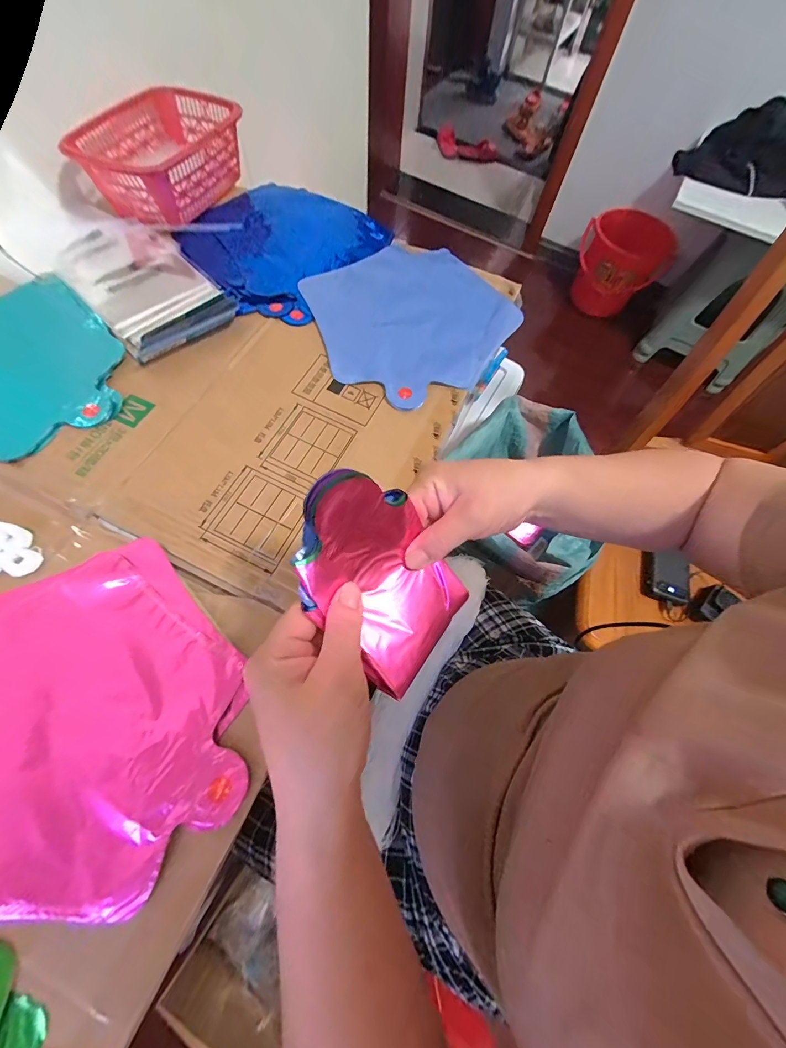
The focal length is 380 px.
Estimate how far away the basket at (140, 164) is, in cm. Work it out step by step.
Opposite edges: (59, 151), (239, 151)
True span: about 24.6 cm
Span in the image = 239 - 59 = 180 px
Depth = focal length * true span / span in the image = 380 * 24.6 / 180 = 51.9 cm
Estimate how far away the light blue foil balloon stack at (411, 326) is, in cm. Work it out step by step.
Opposite edges: (332, 377), (517, 306)
True span: about 24.1 cm
Span in the image = sqrt((517 - 332)^2 + (377 - 306)^2) = 198 px
Depth = focal length * true span / span in the image = 380 * 24.1 / 198 = 46.3 cm
